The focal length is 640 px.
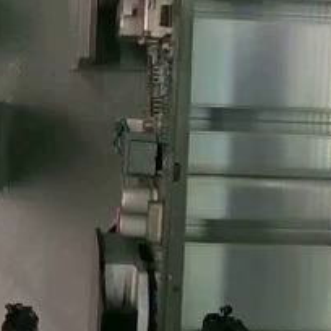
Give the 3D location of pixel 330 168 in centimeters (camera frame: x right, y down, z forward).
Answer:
(5.9, 0.1, 23.8)

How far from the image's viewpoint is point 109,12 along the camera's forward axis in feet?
0.597

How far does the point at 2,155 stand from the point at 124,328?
0.091m

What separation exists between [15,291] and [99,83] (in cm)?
7.8

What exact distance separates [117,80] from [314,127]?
7.3 centimetres

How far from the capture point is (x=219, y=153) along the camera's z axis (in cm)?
23.2

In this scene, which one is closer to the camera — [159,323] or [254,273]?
[159,323]

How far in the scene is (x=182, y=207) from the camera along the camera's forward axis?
225 mm

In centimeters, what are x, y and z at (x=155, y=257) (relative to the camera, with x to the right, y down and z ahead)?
(-0.3, 2.1, 14.8)

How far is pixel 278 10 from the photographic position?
0.759 feet

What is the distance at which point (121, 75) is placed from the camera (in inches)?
8.63

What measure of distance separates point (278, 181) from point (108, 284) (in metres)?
0.104

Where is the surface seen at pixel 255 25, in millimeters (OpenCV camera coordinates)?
(32, -50, 230)

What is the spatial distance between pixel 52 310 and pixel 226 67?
0.105 meters

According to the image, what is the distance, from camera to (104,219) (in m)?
0.222

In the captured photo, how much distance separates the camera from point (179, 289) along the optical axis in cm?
22.7

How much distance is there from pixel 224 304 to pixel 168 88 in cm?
11.4

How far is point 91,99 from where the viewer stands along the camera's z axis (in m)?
0.218

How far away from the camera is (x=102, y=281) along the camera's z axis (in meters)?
0.151
